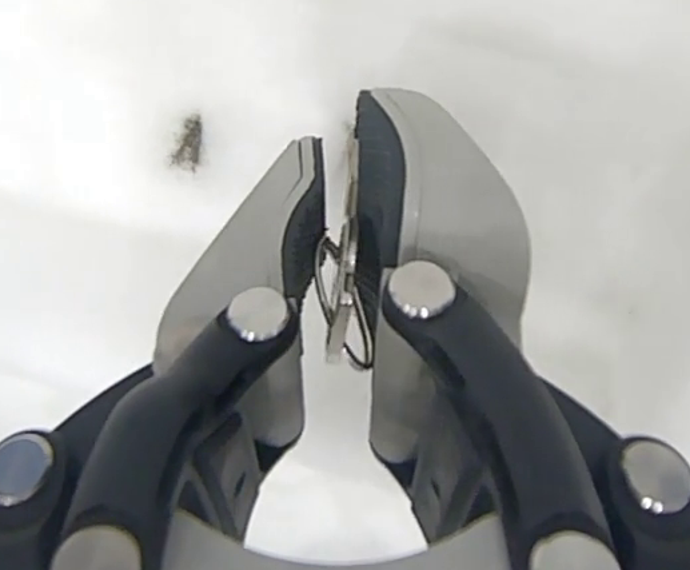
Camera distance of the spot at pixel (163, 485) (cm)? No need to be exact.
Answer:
I'd say 7 cm.
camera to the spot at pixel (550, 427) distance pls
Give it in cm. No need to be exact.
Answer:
That's 7 cm.
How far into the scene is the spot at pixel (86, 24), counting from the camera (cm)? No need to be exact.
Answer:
Depth: 14 cm.
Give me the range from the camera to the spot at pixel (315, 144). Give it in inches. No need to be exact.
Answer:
I'd estimate 5 in.
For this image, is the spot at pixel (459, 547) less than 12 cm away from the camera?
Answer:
Yes.
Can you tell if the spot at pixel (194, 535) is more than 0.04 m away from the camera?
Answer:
Yes.
